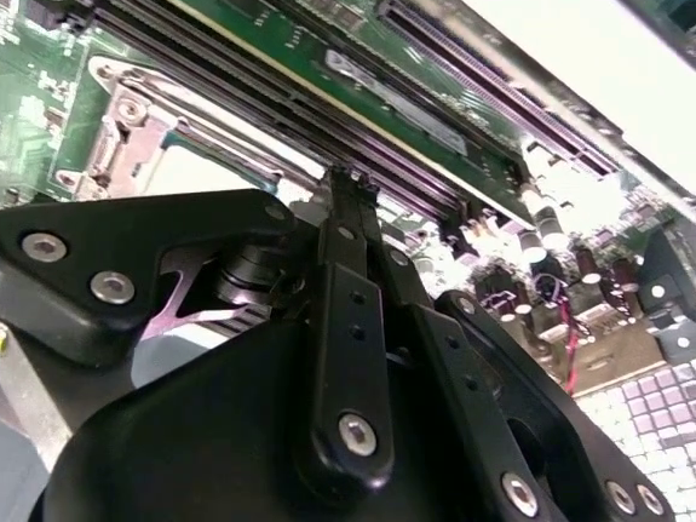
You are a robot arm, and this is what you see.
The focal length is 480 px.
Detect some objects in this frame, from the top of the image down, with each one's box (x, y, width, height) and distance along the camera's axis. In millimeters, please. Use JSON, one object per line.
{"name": "black capacitor", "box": [534, 207, 35, 44], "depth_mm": 169}
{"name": "black capacitor", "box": [518, 230, 29, 33], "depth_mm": 174}
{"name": "black capacitor", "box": [574, 247, 28, 38], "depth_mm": 177}
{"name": "black capacitor", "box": [530, 254, 36, 51], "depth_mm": 179}
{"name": "black capacitor", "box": [611, 258, 28, 34], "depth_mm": 181}
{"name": "black capacitor", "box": [514, 281, 19, 34], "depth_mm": 193}

